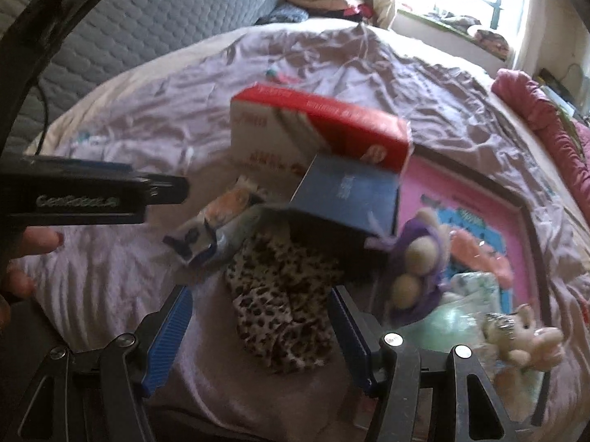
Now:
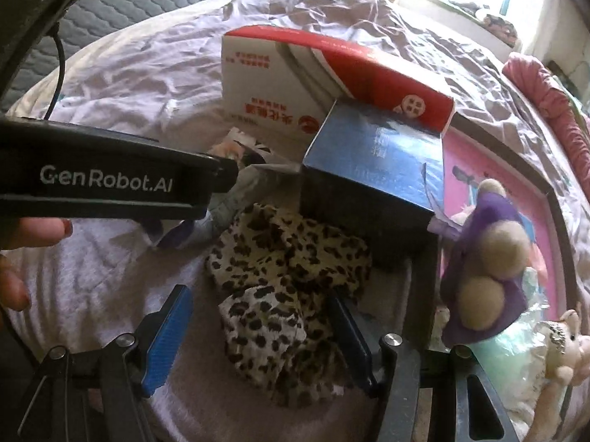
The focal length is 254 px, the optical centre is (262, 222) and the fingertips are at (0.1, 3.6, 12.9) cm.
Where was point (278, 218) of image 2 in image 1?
[273, 242]
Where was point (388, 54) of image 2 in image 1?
[369, 99]
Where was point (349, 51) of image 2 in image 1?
[327, 112]
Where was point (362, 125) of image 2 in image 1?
[334, 172]
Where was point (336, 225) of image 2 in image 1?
[316, 247]
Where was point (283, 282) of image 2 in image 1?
[276, 285]
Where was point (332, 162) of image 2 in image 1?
[310, 202]
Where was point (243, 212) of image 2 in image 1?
[249, 240]
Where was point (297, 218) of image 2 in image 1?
[287, 242]
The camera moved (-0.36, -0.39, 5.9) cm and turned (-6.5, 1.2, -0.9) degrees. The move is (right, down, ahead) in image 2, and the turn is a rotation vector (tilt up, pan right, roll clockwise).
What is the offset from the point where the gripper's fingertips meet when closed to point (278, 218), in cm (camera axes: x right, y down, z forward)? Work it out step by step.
Same point in image 1: (273, 242)
Lens distortion: small
Without the rotation = (273, 242) rotated by (6.5, -1.2, 0.9) degrees = (268, 213)
Disparity in x = 268 - 278 = -10 px
Pixels from centre = 268 - 262 = 6 px
Depth = (focal length · move right - pixels from centre · move ahead) / disparity = (254 · (-0.36) - 6 · 5.9) / (-10) = (-91.44 - 35.4) / (-10) = -126.84 / (-10) = 12.7 cm
Right of the camera = (x - centre x) · depth / focal length = (278 - 262) · 12.7 / 254 = 0.8 cm
Down from the camera = (y - centre y) · depth / focal length = (218 - 222) · 12.7 / 254 = -0.2 cm
Offset = (right, down, depth) - fingertips = (0.8, -0.2, 12.7) - (0.1, 3.6, 12.9) = (0.7, -3.8, -0.2) cm
Between the fingers? no
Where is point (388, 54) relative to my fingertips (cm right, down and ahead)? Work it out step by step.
Same point in image 1: (369, 99)
Lens distortion: too large to triangulate
Estimated depth ≈ 15.1 cm
Right of the camera ≈ 10.1 cm
Down from the camera ≈ -13.5 cm
Offset = (right, down, depth) - fingertips = (10.1, -13.5, 15.1) - (0.1, 3.6, 12.9) = (10.0, -17.1, 2.2) cm
Between the fingers? no
